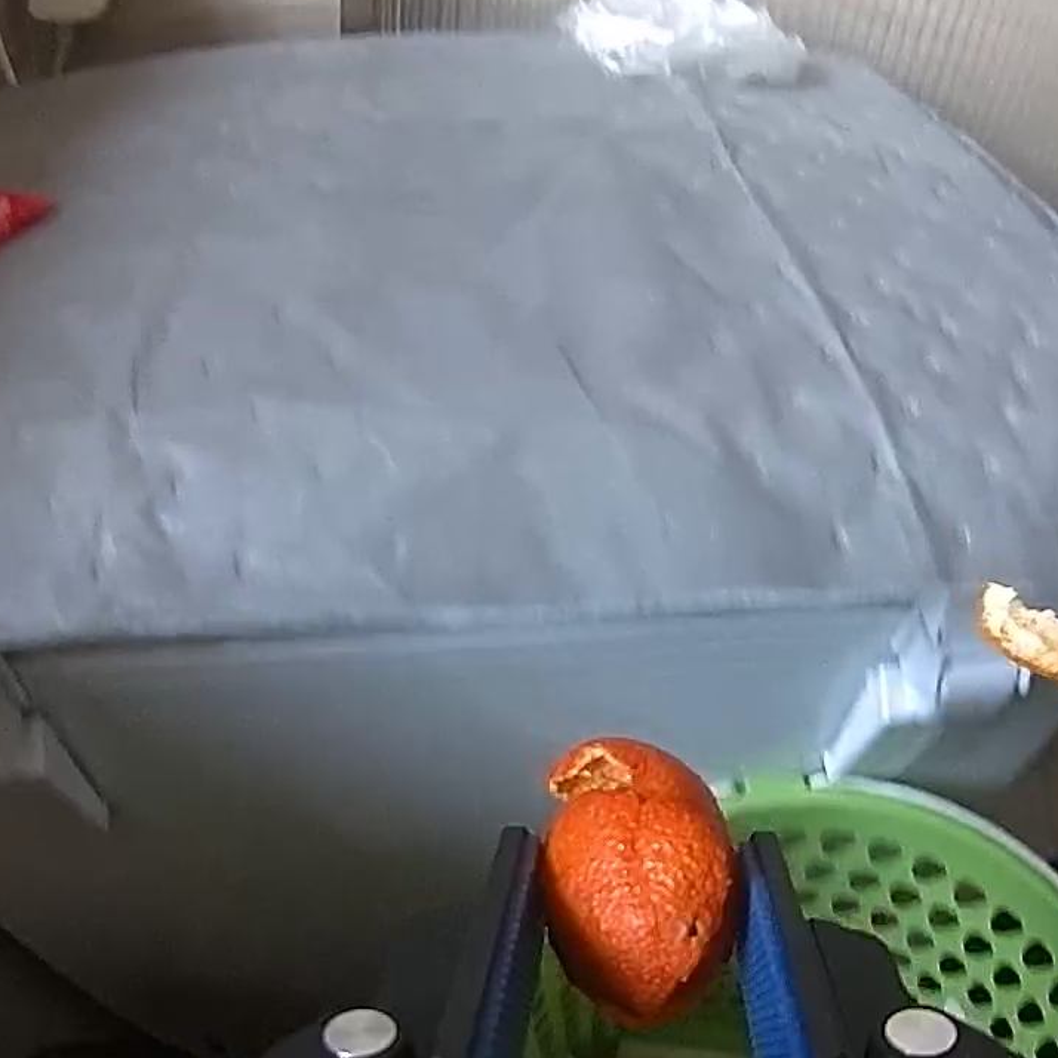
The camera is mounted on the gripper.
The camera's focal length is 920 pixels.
Prompt: Which way across the photo must the curled orange peel be dragged so that it reaches the green basket at (974, 915)? Answer right or left.
Response: right

Prompt: Would a 1 cm gap between the fingers be wide enough for the curled orange peel?
Response: Nope

Prompt: camera-relative depth of the green basket at (974, 915) versus the curled orange peel: farther or closer?
Response: farther

